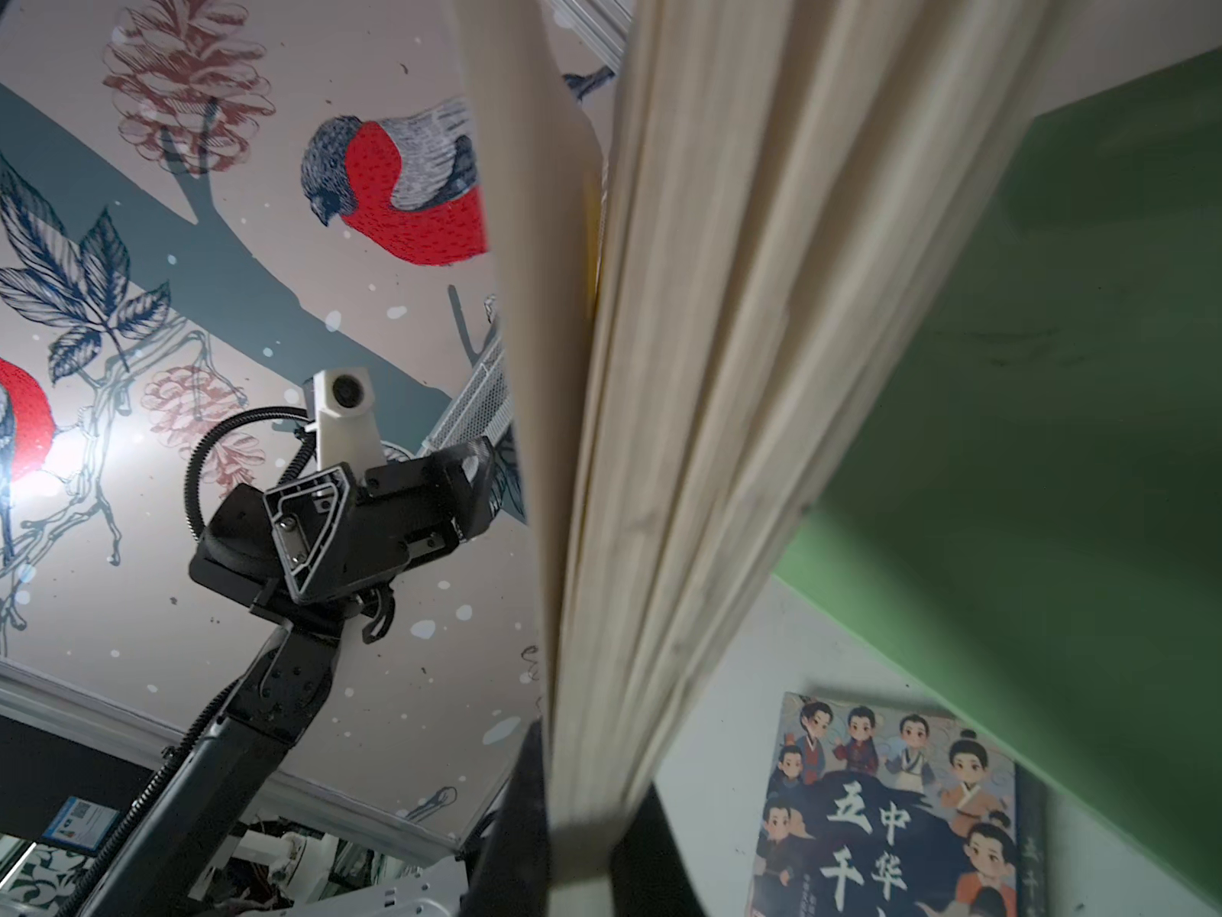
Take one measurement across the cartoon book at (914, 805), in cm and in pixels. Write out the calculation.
Real span ≈ 18.1 cm
Opposite edges: (762, 805), (1043, 805)
Span in pixels = 1043 − 762 = 281 px
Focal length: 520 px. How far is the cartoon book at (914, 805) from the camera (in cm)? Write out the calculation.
Distance = focal length × real span ÷ span in pixels = 520 × 18.1 ÷ 281 = 33.5 cm
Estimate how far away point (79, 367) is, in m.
0.591
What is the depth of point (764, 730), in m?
0.479
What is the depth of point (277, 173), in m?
0.597
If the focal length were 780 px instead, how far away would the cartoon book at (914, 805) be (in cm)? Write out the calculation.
Distance = focal length × real span ÷ span in pixels = 780 × 18.1 ÷ 281 = 50.2 cm
